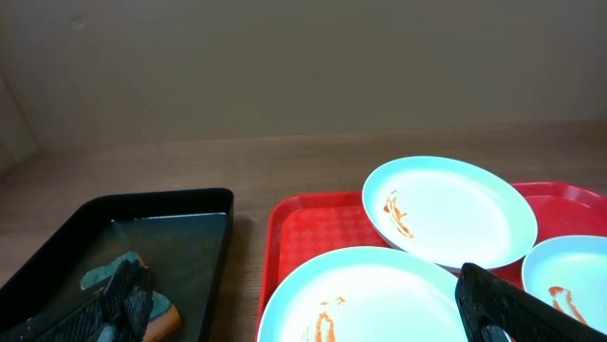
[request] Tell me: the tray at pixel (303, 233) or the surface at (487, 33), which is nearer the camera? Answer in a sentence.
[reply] Looking at the tray at pixel (303, 233) and the surface at (487, 33), the camera sits closer to the tray at pixel (303, 233).
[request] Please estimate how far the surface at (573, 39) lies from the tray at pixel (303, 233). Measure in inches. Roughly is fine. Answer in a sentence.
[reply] The surface at (573, 39) and the tray at pixel (303, 233) sit about 23 inches from each other.
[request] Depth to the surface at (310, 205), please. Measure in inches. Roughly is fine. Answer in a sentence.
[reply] From the lens, the surface at (310, 205) is about 16 inches away.
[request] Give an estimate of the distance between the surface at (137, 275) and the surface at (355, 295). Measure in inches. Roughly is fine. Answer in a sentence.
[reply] The direct distance between the surface at (137, 275) and the surface at (355, 295) works out to 9 inches.
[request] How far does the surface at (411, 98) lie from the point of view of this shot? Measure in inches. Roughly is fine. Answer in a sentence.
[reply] The surface at (411, 98) has a depth from the camera of 23 inches.
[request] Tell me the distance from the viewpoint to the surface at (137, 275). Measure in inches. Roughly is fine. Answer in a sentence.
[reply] The camera sees the surface at (137, 275) at a depth of 3 inches.
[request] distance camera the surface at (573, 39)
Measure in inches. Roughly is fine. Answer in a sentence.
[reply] The distance between the lens and the surface at (573, 39) is 21 inches.
